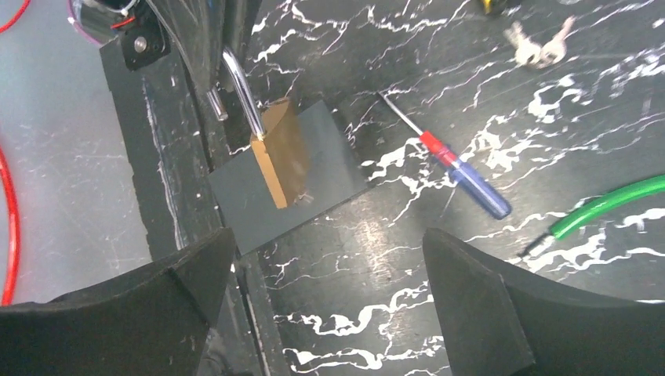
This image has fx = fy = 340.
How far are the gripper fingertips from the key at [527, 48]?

approx. 27.1 centimeters

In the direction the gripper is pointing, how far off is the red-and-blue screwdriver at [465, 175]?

approx. 12.1 centimeters

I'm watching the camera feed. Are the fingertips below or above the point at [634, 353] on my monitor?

above

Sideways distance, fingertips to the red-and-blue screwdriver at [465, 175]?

right: 12.8 centimeters

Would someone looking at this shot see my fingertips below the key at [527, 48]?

yes

